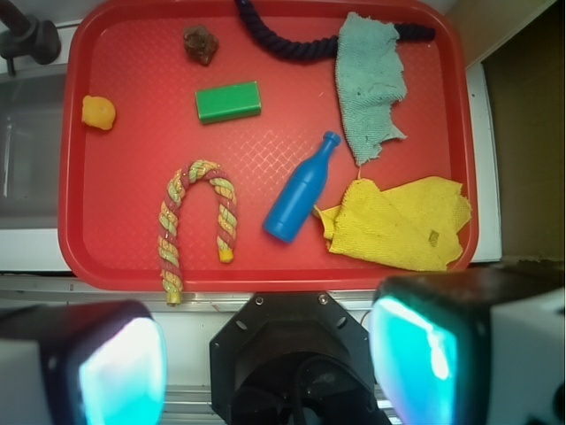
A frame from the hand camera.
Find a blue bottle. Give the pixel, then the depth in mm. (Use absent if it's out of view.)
(302, 189), 256 mm
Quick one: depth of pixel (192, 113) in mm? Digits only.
286
